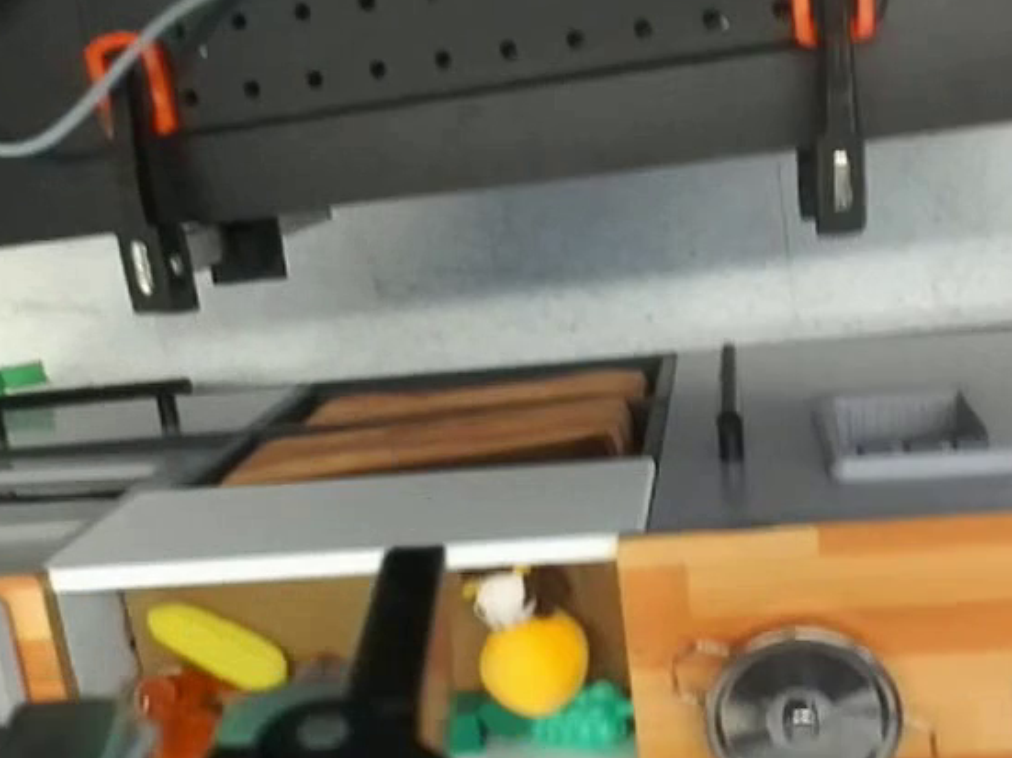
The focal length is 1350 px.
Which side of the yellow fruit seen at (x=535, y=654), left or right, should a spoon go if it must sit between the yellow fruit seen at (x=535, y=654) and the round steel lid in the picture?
right
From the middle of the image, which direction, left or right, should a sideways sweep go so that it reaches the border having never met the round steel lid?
left
